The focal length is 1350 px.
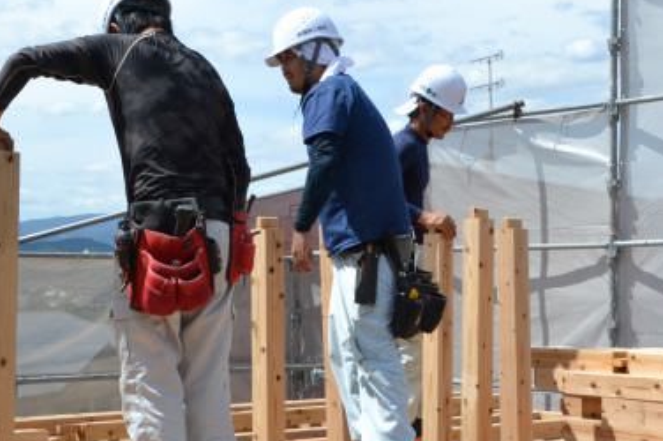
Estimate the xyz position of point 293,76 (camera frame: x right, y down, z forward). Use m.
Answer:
(-0.14, -0.53, 5.06)

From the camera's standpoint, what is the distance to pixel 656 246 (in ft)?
36.9

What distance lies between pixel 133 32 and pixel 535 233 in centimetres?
849

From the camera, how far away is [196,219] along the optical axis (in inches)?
162

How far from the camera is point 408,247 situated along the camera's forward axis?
16.6ft

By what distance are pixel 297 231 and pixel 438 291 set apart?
58cm

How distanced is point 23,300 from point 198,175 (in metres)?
7.85

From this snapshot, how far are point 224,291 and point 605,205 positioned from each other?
311 inches

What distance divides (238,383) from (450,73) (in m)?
7.82

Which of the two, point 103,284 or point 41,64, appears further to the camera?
point 103,284

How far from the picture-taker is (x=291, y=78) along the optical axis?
5.08m

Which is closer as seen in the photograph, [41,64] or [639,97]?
[41,64]

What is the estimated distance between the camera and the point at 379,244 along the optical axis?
4983mm

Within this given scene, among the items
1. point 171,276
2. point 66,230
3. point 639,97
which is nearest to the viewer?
point 171,276

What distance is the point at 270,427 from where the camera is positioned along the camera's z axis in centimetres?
585

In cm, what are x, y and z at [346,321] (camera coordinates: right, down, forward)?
(6, 38, 507)

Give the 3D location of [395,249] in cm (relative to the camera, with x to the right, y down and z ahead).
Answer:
(24, 11, 501)

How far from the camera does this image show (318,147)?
4.91 m

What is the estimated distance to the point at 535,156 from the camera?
12320mm

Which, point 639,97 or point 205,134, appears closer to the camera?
point 205,134

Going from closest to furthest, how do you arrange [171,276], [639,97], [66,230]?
1. [171,276]
2. [639,97]
3. [66,230]

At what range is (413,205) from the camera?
6270mm

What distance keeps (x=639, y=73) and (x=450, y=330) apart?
228 inches
